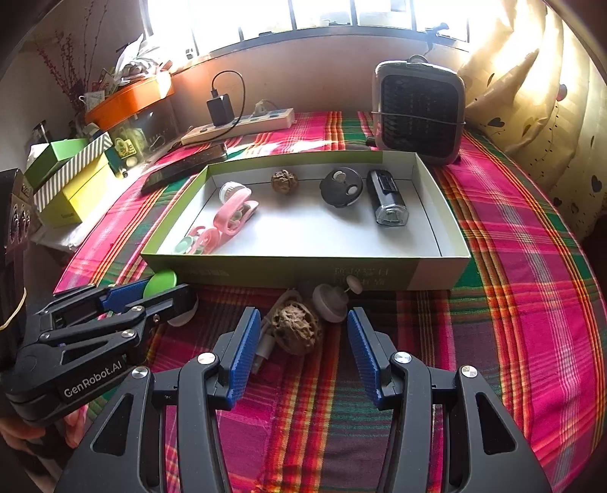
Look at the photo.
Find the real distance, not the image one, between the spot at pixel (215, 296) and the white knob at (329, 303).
9.0 centimetres
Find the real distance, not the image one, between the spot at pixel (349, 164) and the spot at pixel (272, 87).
41.4 centimetres
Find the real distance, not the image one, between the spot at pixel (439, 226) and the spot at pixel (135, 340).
21.1 centimetres
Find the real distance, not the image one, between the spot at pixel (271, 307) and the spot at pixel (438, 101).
27.6 centimetres
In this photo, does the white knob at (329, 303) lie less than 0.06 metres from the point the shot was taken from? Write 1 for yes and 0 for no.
0
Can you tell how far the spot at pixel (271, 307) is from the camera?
15.6 centimetres
